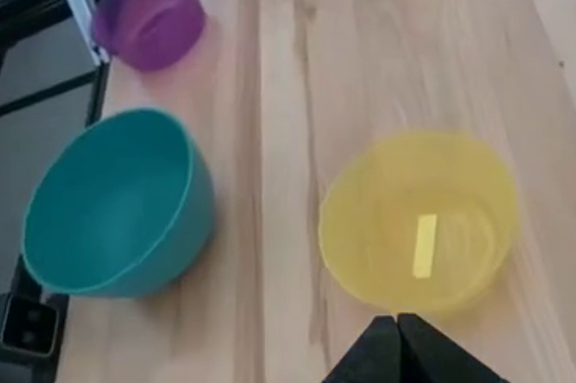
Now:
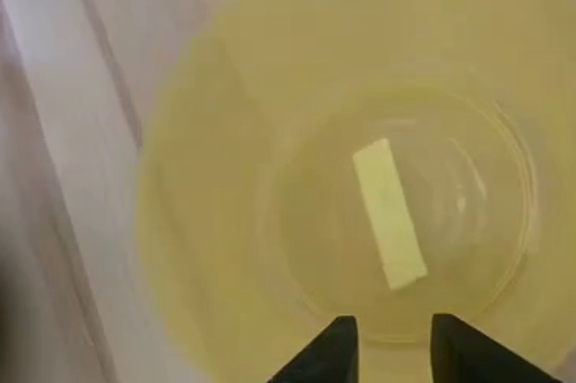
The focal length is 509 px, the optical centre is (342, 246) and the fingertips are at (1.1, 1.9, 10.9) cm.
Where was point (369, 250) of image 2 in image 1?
[409, 257]
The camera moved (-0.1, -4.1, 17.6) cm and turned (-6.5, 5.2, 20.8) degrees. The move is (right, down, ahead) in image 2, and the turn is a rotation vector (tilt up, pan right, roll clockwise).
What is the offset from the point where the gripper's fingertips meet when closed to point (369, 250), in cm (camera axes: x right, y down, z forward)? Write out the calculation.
In image 1: (409, 257)
Lens distortion: small
Without the rotation = (409, 257) rotated by (6.5, -5.2, -20.8) degrees = (353, 184)
Parallax in y = 184 - 250 = -66 px
Pixels from centre = 184 - 246 = -62 px
Depth = (focal length * move down - pixels from centre * move ahead) / parallax = (509 * (-4.1) - (-62) * 17.6) / (-66) = (-2086.9 - (-1091.2)) / (-66) = -995.7 / (-66) = 15.1 cm
Right of the camera = (x - centre x) * depth / focal length = (369 - 342) * 15.1 / 509 = 0.8 cm
Down from the camera = (y - centre y) * depth / focal length = (250 - 246) * 15.1 / 509 = 0.1 cm
From the fingertips = (right, down, depth) - fingertips = (0.8, 0.1, 15.1) - (1.1, 1.9, 10.9) = (-0.3, -1.8, 4.2) cm
Between the fingers? no
